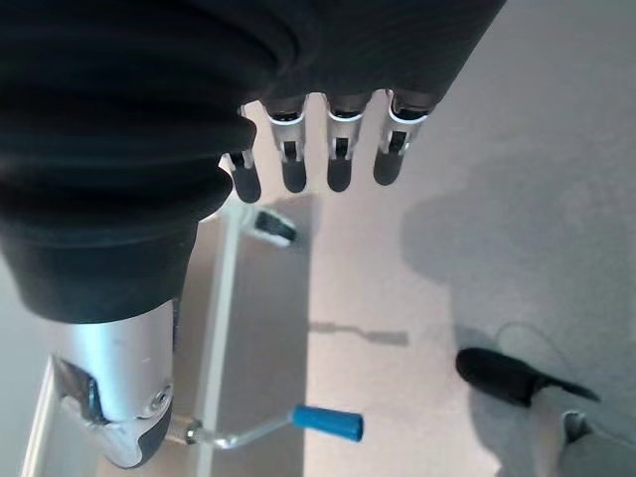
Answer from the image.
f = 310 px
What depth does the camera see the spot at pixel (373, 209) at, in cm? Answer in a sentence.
Measured from the camera, the spot at pixel (373, 209) is 70.7 centimetres away.

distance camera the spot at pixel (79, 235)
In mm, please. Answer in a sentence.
From where the picture was taken, the spot at pixel (79, 235) is about 62 millimetres away.

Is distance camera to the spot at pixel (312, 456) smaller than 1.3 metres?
Yes

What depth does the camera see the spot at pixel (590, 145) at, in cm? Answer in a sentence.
The spot at pixel (590, 145) sits 53.1 centimetres from the camera.

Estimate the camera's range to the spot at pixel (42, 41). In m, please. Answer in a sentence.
Measured from the camera, the spot at pixel (42, 41) is 0.037 metres away.

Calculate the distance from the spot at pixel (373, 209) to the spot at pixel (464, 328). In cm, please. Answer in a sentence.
Taking depth into account, the spot at pixel (373, 209) and the spot at pixel (464, 328) are 30.3 centimetres apart.

